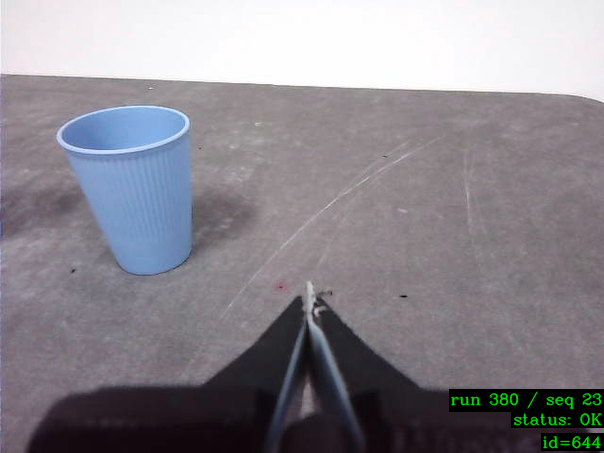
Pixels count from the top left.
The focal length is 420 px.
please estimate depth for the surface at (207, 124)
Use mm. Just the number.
577
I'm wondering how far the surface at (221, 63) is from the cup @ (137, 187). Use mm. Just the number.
522
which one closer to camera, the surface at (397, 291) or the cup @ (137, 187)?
cup @ (137, 187)
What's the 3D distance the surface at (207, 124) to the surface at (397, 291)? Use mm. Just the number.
382
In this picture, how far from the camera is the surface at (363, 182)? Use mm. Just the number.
448
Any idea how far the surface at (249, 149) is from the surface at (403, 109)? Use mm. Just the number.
268
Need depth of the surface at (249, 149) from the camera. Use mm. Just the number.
512
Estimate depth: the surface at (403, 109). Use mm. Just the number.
647
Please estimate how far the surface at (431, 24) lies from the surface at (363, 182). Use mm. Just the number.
377
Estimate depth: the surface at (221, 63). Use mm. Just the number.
726
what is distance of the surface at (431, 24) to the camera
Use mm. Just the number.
672
